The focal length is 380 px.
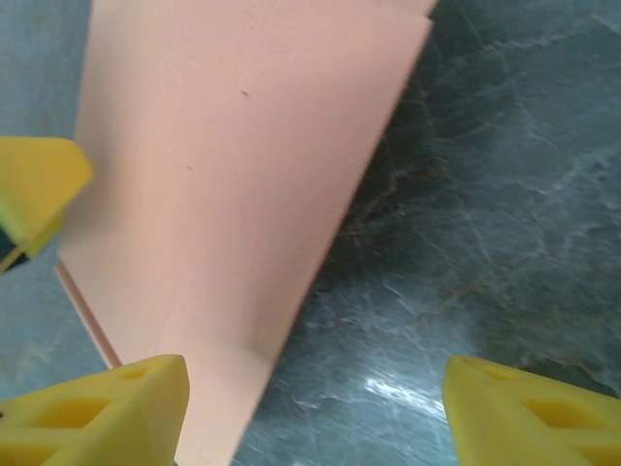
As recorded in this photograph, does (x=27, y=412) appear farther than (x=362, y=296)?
No

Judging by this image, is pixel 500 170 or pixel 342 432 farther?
pixel 342 432

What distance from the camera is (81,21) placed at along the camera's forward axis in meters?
0.258

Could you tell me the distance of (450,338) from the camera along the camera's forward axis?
0.348 feet

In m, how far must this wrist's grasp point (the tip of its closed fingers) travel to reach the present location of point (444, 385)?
0.032

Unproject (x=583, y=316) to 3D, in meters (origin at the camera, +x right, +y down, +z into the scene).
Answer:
(0.062, 0.020, 0.086)

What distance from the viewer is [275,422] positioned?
0.153 meters

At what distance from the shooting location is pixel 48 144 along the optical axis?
0.415 feet

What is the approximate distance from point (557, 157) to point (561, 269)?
0.026m

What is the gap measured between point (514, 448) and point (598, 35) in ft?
0.282

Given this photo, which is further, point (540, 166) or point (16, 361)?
point (16, 361)

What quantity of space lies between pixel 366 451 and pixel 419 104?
11.2 cm

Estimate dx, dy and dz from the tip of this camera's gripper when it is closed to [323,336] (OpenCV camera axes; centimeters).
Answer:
(0.3, 0.3, 4.2)

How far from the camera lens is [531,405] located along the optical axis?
7.1 centimetres

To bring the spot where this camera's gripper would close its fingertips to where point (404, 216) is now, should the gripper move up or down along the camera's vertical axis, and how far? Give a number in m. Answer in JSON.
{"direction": "up", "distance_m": 0.039}

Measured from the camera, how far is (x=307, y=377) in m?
0.141

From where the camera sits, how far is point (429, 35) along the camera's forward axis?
0.106m

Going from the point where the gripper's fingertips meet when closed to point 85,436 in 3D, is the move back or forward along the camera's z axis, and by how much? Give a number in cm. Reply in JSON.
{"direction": "back", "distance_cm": 3.5}

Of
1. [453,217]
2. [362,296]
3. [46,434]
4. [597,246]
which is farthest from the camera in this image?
[362,296]

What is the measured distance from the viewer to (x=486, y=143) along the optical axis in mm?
98

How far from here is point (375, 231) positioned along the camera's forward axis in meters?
0.120

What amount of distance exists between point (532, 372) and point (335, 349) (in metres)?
0.061

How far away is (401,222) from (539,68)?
5.2 cm

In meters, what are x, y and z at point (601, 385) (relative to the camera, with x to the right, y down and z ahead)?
(0.065, 0.035, 0.085)

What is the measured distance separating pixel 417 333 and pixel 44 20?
0.374m

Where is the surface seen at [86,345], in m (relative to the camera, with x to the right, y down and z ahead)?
(-0.169, 0.086, 0.279)

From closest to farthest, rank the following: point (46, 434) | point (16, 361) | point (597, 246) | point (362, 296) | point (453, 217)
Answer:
point (46, 434) → point (597, 246) → point (453, 217) → point (362, 296) → point (16, 361)
